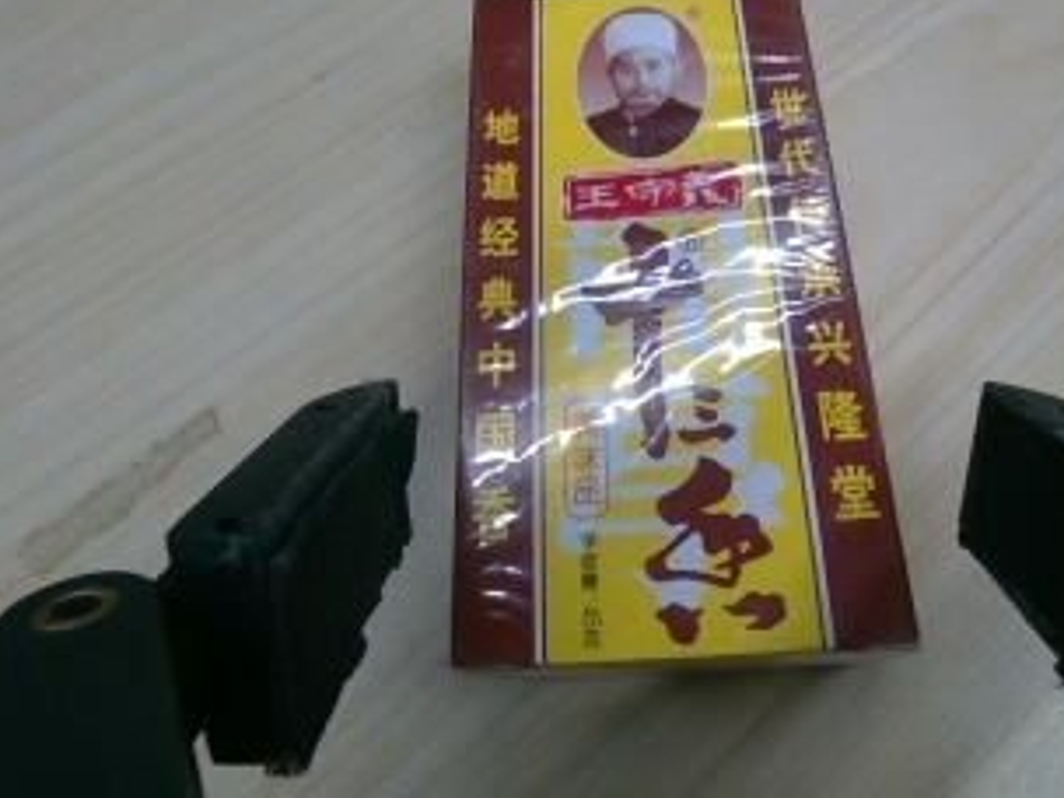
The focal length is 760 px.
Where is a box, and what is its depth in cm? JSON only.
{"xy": [677, 516], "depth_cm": 10.4}
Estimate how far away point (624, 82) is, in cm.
13.0
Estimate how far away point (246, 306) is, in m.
0.149
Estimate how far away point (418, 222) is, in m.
0.153
